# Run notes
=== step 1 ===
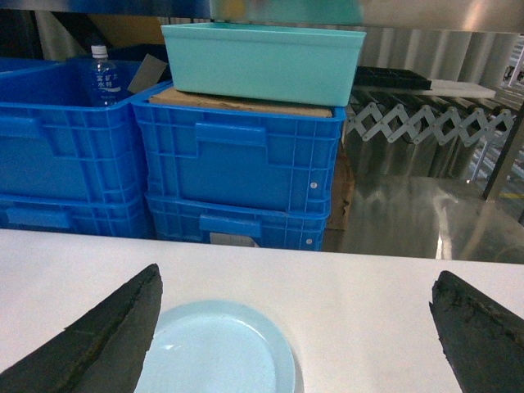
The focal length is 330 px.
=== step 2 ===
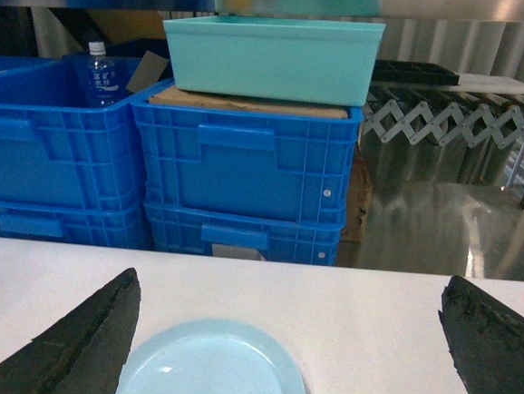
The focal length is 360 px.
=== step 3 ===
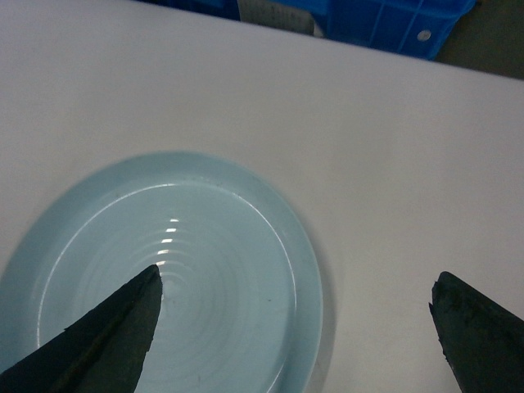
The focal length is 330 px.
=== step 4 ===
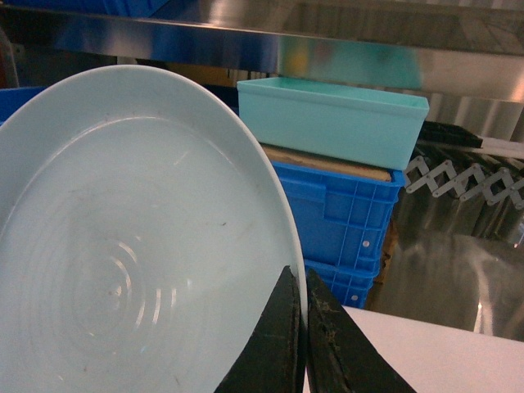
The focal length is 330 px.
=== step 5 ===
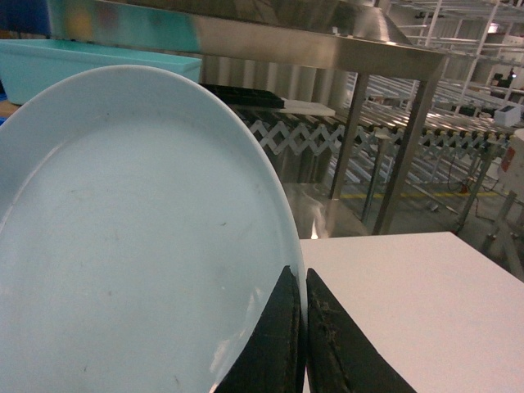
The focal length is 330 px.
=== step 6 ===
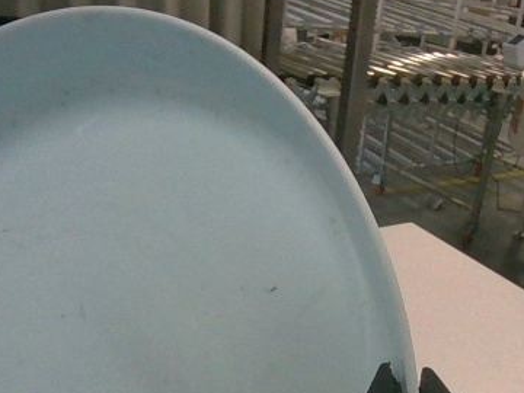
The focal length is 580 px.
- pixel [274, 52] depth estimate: 1.546 metres
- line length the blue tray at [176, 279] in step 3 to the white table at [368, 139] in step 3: 0.161 metres
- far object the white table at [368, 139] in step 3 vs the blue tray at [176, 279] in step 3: the white table
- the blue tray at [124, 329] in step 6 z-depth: 0.137 metres
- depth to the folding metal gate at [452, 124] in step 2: 1.363 metres
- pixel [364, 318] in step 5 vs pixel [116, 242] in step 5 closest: pixel [116, 242] in step 5
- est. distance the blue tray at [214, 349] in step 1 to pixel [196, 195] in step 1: 0.259 metres
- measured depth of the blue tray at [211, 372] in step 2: 0.367 metres
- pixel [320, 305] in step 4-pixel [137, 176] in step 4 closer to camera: pixel [320, 305] in step 4
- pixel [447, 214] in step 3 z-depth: 0.213 metres
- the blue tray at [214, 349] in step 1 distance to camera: 0.365 metres
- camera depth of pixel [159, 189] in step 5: 0.134 metres
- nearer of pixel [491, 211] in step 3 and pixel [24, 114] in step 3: pixel [491, 211] in step 3
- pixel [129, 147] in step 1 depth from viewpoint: 0.514 metres
